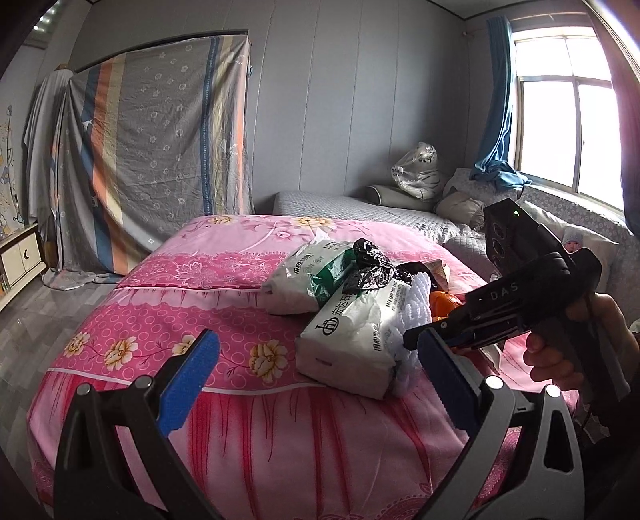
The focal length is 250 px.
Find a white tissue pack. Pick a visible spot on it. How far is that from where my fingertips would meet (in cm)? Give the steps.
Where the fingertips would meet: at (320, 323), depth ≈ 13.1 cm
White tissue pack: at (310, 275), depth ≈ 26.6 cm
Ahead = object depth - fingertip depth = 26.6 - 13.1 = 13.5 cm
Right of the fingertips ≈ -1.1 cm
Down from the fingertips ≈ -1.8 cm
Total distance = √(ahead² + right² + down²) = √(13.5² + (-1.1)² + (-1.8)²) = 13.7 cm
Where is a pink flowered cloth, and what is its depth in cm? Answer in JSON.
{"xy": [272, 443], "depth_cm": 13.9}
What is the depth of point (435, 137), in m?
2.007
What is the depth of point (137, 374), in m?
0.166
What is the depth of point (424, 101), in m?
1.839
